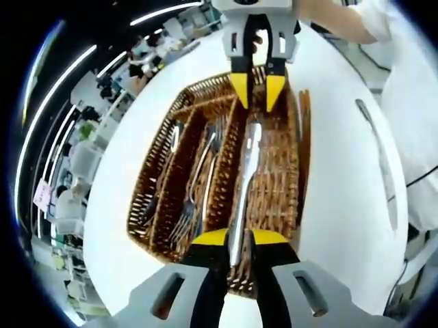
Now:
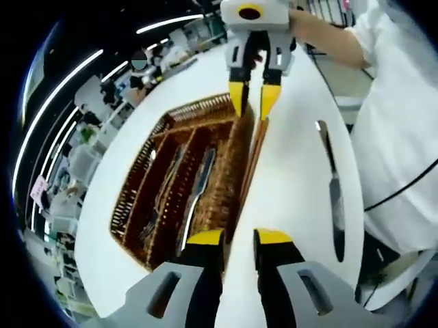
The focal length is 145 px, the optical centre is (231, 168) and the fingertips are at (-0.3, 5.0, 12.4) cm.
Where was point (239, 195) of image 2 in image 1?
[301, 172]
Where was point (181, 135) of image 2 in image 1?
[212, 109]
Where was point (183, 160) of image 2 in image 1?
[219, 136]
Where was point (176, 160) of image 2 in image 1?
[208, 138]
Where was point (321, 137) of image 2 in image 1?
[363, 115]
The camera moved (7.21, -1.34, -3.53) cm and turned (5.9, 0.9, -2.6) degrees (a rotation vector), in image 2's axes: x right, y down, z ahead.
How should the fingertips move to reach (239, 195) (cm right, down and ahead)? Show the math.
Same point in image 1: (301, 172)
Lens distortion: too large to triangulate
Depth ≈ 19.9 cm
Right of the camera ≈ 1.1 cm
Down from the camera ≈ 3.9 cm
Offset = (right, down, depth) - fingertips = (1.1, 3.9, 19.9) - (-0.3, 5.0, 12.4) = (1.4, -1.1, 7.5) cm
Is that point where the fingertips would close? no
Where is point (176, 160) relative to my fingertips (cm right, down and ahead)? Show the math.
Same point in image 1: (208, 138)
Lens distortion: too large to triangulate
Depth ≈ 28.8 cm
Right of the camera ≈ -11.5 cm
Down from the camera ≈ -1.6 cm
Offset = (right, down, depth) - fingertips = (-11.5, -1.6, 28.8) - (-0.3, 5.0, 12.4) = (-11.2, -6.6, 16.4) cm
Is that point where the fingertips would close? no
